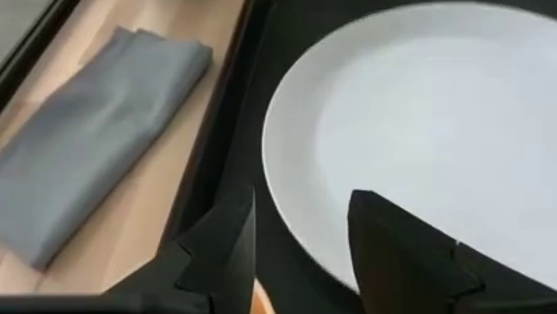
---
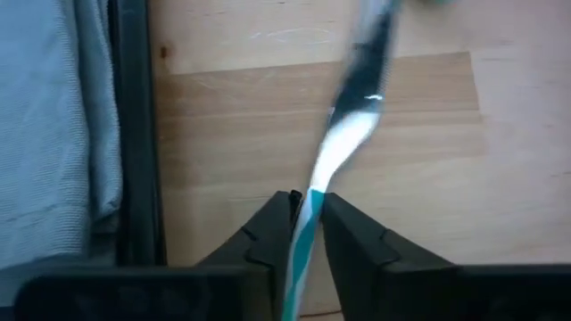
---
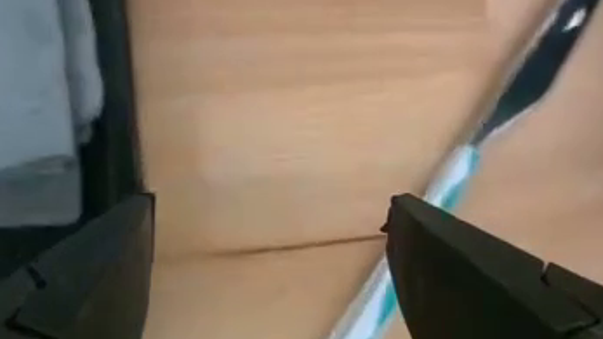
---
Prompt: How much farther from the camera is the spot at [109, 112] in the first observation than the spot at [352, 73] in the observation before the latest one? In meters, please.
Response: 0.283

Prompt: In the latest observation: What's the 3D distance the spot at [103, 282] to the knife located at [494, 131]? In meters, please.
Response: 0.158

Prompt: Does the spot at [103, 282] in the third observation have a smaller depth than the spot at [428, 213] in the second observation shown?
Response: yes

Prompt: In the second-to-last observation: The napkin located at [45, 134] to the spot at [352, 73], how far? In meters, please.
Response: 0.090

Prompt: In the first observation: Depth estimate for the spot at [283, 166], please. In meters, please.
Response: 0.317

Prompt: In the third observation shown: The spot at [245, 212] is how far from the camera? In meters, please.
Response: 0.179

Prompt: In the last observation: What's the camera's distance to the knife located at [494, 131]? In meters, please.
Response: 0.198

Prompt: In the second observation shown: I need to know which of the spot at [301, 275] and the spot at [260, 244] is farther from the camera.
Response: spot at [301, 275]

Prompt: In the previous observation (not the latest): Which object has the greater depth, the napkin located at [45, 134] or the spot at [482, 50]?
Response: spot at [482, 50]

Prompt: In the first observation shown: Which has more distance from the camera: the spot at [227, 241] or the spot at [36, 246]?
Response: spot at [36, 246]

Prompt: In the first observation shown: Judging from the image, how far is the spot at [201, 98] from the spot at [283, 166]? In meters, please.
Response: 0.117

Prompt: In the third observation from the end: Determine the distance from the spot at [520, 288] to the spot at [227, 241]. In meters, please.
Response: 0.044

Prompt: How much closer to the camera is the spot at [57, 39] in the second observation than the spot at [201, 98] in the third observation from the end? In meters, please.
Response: 0.316

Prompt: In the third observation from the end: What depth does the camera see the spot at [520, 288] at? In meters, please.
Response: 0.063

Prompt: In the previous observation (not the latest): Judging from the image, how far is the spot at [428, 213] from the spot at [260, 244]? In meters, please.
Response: 0.065

